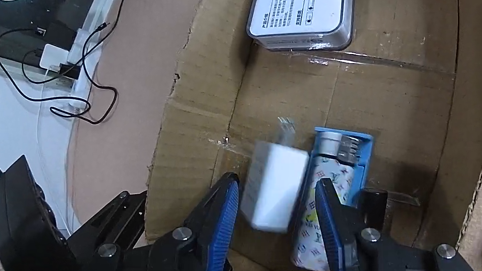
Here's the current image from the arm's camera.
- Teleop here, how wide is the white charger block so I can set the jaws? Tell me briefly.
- Somewhere near 0.032 meters.
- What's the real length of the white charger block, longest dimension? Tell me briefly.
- About 0.050 meters.
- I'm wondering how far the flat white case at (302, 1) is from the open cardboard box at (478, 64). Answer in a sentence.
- That's roughly 0.113 meters.
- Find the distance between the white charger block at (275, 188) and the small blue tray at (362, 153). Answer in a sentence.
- My estimate is 0.054 meters.
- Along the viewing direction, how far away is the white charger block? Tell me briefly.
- About 0.140 meters.
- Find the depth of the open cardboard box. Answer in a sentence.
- The camera is 0.088 meters from the open cardboard box.
